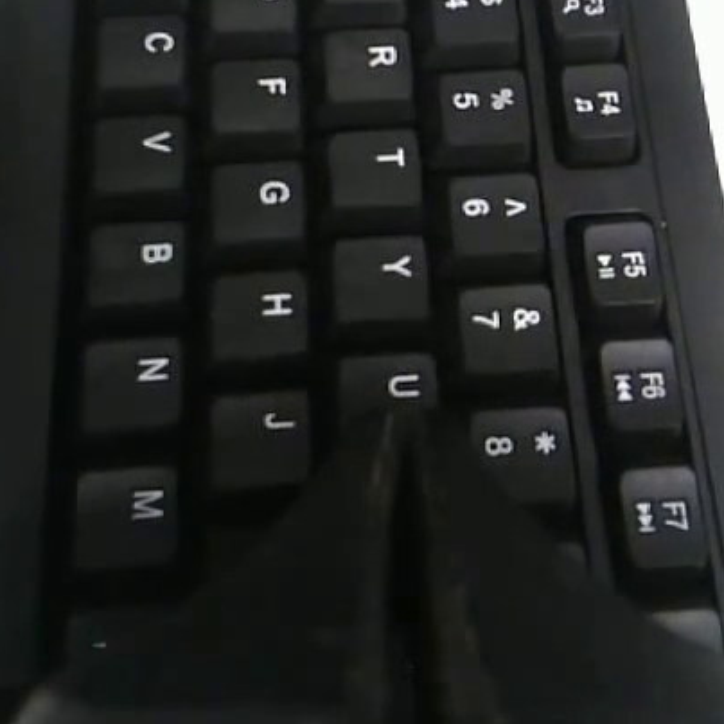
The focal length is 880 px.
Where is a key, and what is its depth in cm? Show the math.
Pixel: (132, 379)
Edge pixels: (83, 388), (180, 388)
Size in the image = 180 - 83 = 97 px
Actual size ~ 1.4 cm
Depth = focal length * actual size / size in the image = 880 * 1.4 / 97 = 12.7 cm
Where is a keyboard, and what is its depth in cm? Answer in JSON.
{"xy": [252, 164], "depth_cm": 14.4}
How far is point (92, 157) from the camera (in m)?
0.144
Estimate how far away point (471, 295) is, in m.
0.135
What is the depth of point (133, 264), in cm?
13.8
